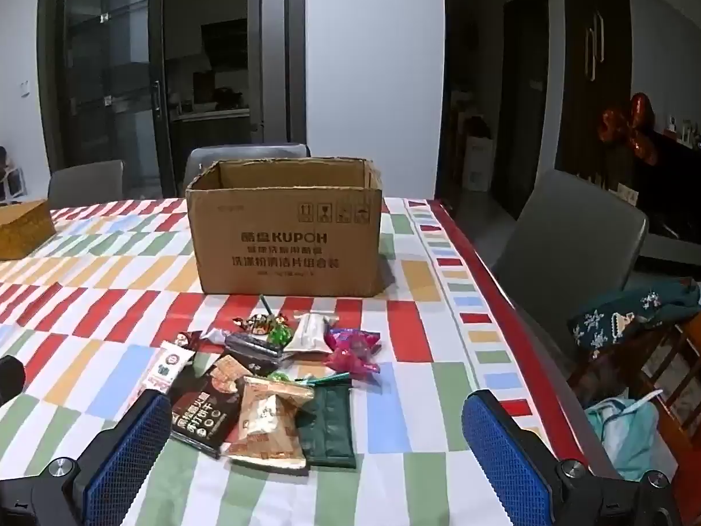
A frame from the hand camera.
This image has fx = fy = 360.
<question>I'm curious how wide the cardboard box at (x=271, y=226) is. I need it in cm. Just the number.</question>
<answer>22.8</answer>
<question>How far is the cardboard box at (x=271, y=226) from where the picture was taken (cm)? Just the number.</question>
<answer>40.9</answer>
